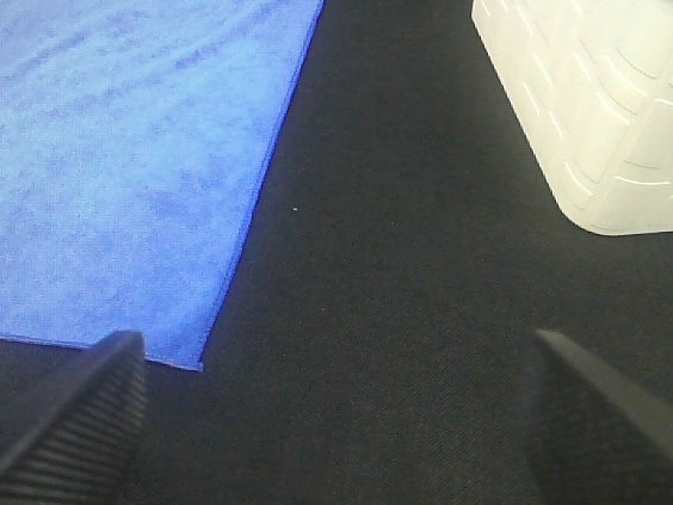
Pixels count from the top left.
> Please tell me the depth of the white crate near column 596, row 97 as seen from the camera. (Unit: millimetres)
381mm
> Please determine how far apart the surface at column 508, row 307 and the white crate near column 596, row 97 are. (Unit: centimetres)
14.9cm
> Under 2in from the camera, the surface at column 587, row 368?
no
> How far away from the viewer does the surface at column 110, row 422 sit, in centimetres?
10.3cm
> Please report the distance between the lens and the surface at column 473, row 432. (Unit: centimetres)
36.4cm
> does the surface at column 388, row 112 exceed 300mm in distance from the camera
yes
